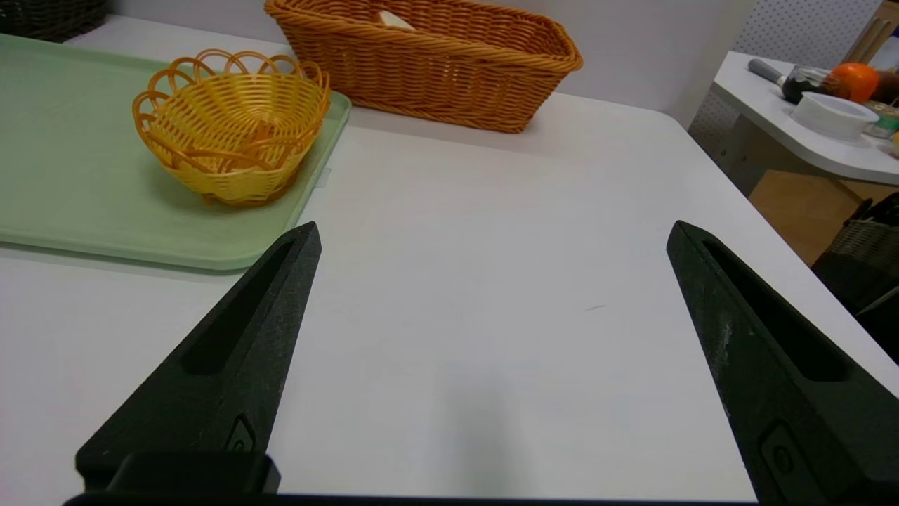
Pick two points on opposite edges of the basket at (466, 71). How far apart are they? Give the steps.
Real span: about 25.1 cm
Opposite edges: (282, 30), (561, 79)
Span in the image = sqrt((561 - 282)^2 + (79 - 30)^2) = 283 px
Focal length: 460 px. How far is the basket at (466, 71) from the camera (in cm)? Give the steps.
Distance from the camera = focal length * real span / span in the image = 460 * 25.1 / 283 = 40.8 cm
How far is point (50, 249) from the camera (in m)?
0.248
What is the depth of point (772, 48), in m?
1.214
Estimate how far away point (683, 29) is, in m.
0.547
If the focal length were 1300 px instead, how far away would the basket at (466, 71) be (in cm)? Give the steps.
Distance from the camera = focal length * real span / span in the image = 1300 * 25.1 / 283 = 115.3 cm
